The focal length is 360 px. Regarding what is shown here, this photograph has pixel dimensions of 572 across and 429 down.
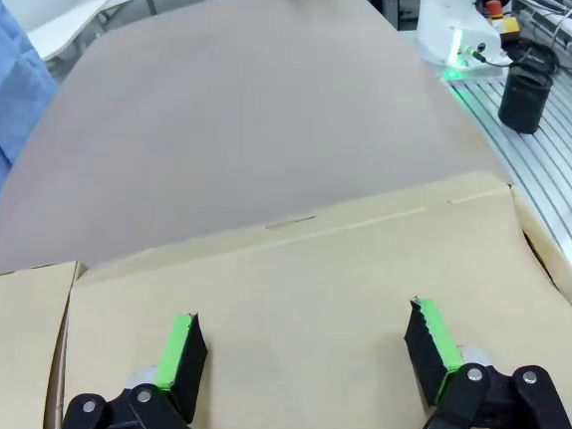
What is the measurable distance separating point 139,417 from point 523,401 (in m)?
0.104

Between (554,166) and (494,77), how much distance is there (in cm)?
24.9

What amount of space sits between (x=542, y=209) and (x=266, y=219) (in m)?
0.395

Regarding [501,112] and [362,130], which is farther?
[501,112]

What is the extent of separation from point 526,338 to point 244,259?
5.30 inches

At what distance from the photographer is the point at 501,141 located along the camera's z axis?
50.8 cm

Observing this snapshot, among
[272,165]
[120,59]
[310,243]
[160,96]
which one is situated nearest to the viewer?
[310,243]

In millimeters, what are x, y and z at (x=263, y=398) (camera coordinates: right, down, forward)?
(-9, 70, 125)

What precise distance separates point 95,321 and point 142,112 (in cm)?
34.2

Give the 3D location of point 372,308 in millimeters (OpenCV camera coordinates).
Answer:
(36, 39, 146)

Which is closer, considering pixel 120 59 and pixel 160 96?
pixel 160 96

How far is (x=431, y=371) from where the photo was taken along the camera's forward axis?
0.342 ft

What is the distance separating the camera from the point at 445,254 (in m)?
0.157

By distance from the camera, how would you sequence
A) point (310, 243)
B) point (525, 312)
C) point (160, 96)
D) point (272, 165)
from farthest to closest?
point (160, 96) > point (272, 165) > point (310, 243) > point (525, 312)

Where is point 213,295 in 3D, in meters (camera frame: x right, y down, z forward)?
(-0.033, 0.037, 0.160)

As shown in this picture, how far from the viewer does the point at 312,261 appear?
0.546ft

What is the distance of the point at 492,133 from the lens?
0.521 m

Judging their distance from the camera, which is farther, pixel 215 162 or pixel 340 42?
pixel 340 42

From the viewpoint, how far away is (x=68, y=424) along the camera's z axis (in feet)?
0.240

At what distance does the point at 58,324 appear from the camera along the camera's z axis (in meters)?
0.153

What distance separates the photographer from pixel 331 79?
0.413 m

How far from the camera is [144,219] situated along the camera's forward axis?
310mm

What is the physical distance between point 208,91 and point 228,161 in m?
0.146
